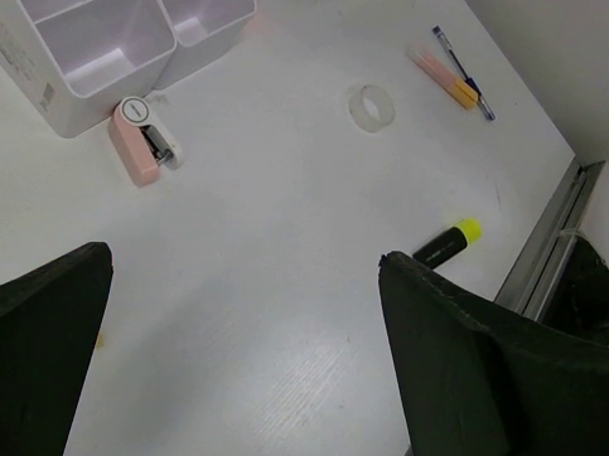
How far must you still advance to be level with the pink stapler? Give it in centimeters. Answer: Still 20 cm.
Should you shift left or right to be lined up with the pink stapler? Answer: From what I can see, left.
